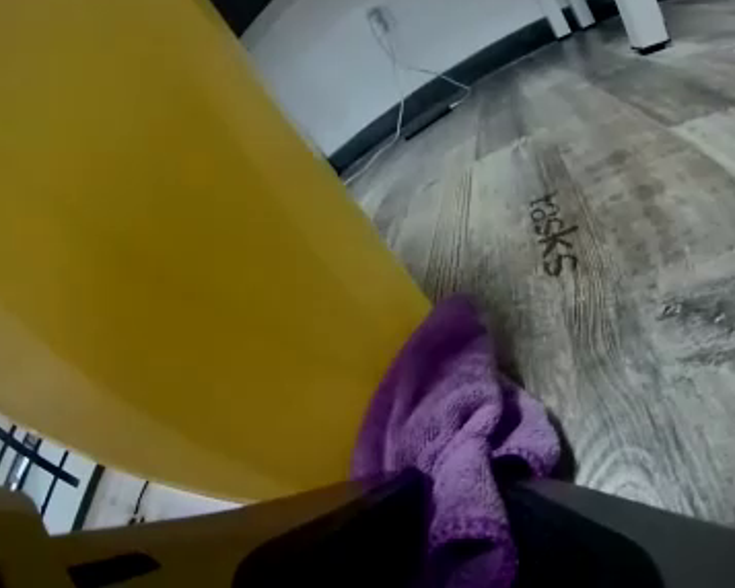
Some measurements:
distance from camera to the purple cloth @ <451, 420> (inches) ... 4
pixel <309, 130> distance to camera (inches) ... 53
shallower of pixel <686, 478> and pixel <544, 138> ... pixel <686, 478>
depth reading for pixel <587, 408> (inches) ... 4
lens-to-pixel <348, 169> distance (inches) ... 51
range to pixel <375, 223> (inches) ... 19
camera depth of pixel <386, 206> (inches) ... 20
